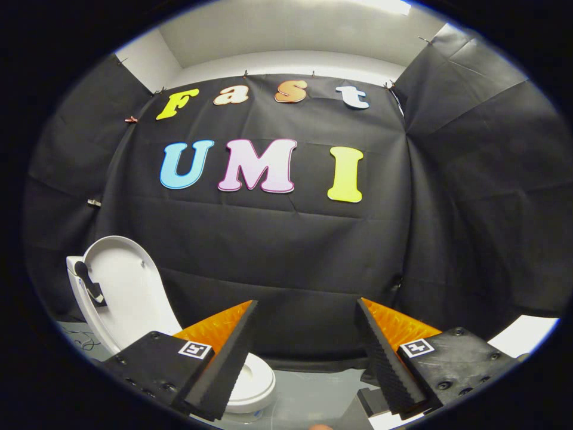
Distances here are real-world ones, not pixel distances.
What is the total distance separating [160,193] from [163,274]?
1.596 ft

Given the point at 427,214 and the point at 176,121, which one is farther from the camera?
the point at 176,121

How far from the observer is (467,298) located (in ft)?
1.30

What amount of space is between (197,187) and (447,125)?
1.20m

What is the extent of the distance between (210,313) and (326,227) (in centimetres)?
71.0

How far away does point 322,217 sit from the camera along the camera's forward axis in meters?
0.83

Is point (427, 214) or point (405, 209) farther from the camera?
point (405, 209)

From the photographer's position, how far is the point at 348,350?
673 millimetres

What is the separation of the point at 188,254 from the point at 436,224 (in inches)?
43.88

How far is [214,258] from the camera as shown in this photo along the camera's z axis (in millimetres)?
817

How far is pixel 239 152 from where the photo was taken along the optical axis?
94.4 cm

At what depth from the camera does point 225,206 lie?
871mm

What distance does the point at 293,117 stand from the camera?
97.0 centimetres

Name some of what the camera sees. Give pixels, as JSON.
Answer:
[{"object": "grey floor", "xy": [316, 391]}, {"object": "white block", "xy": [525, 334]}]

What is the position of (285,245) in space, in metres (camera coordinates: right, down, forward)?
(-0.005, 0.147, 0.811)

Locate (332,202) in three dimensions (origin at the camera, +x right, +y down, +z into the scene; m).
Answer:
(0.199, -0.066, 0.840)

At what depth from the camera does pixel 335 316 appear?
2.371 feet

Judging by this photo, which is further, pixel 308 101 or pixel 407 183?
pixel 308 101
